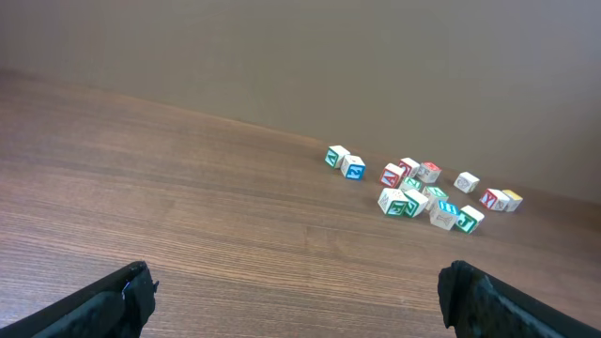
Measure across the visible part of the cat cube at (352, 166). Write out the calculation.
True size: about 4.1 cm
Opposite edges: (341, 165), (365, 169)
Apparent size = sqrt((365 - 341)^2 + (169 - 165)^2) = 24 px
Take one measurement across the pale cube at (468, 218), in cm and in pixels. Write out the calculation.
True size: about 3.8 cm
Opposite edges: (460, 229), (475, 210)
Apparent size = sqrt((475 - 460)^2 + (229 - 210)^2) = 24 px
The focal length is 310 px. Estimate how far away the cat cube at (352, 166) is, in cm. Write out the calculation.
Distance from the camera = focal length * true size / apparent size = 310 * 4.1 / 24 = 53.0 cm
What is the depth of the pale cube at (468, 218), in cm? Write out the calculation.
Distance from the camera = focal length * true size / apparent size = 310 * 3.8 / 24 = 49.1 cm
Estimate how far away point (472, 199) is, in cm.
58.8
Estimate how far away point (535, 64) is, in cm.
57.9
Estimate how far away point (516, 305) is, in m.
0.07
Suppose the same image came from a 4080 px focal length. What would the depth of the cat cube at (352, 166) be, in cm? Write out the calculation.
Distance from the camera = focal length * true size / apparent size = 4080 * 4.1 / 24 = 697.0 cm
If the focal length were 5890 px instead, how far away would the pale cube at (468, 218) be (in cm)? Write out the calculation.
Distance from the camera = focal length * true size / apparent size = 5890 * 3.8 / 24 = 932.6 cm
